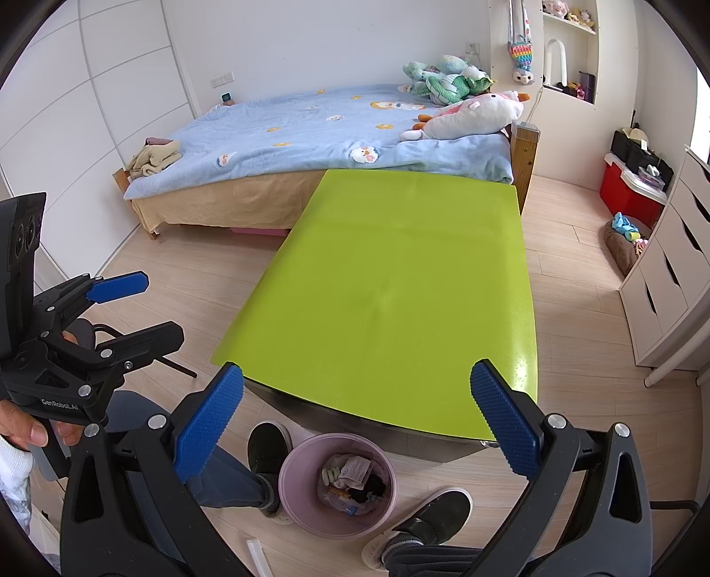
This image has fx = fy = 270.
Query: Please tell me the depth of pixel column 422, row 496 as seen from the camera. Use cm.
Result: Around 49.3 cm.
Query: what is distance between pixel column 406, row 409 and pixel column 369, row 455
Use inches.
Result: 12.7 in or so.
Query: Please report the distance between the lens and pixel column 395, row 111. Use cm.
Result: That's 102.6 cm.
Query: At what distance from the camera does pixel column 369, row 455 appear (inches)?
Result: Roughly 20.6 in.
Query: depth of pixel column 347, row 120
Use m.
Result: 0.997 m.
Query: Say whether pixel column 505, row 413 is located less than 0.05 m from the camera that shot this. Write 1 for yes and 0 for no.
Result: 0
